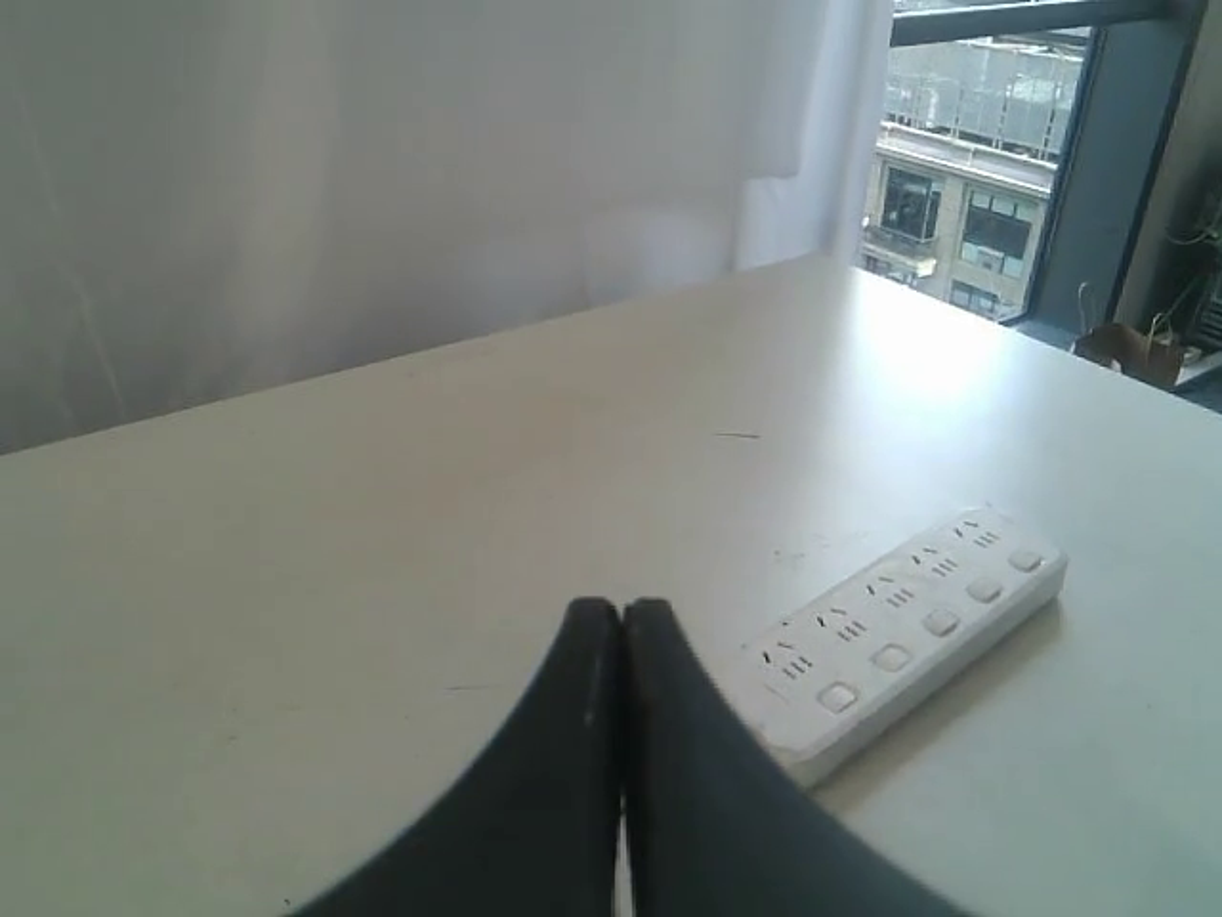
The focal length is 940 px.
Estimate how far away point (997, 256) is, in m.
2.273
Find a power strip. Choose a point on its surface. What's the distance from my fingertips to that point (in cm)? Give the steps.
Where the fingertips would meet: at (620, 666), depth ≈ 12.0 cm
Power strip: at (875, 644), depth ≈ 46.6 cm
Ahead = object depth − fingertip depth = 46.6 − 12.0 = 34.6 cm
Right of the fingertips ≈ 13.1 cm
Down from the fingertips ≈ 8.1 cm
Straight-line distance = √(ahead² + right² + down²) = √(34.6² + 13.1² + 8.1²) = 37.9 cm
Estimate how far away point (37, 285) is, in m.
0.693
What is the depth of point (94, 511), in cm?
63.8
